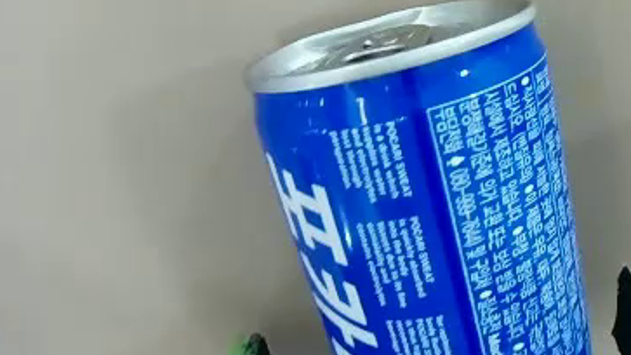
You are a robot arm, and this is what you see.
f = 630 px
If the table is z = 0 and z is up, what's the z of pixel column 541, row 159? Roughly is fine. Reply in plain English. It's 4 centimetres up.
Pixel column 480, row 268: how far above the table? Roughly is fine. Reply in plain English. It's 5 centimetres up.
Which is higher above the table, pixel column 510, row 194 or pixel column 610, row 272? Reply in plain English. It's pixel column 510, row 194.
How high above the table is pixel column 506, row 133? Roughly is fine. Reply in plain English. It's 5 centimetres up.
